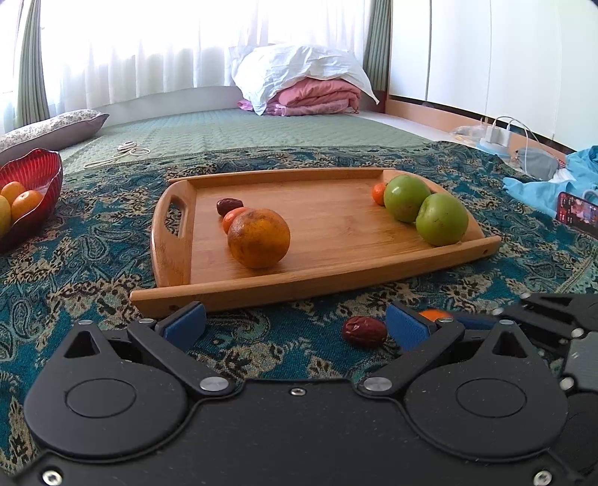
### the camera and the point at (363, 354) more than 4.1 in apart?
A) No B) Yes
B) Yes

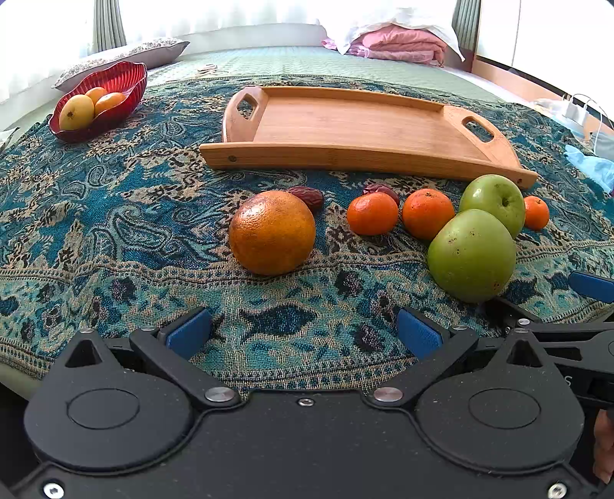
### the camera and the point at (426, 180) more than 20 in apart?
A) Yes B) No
B) No

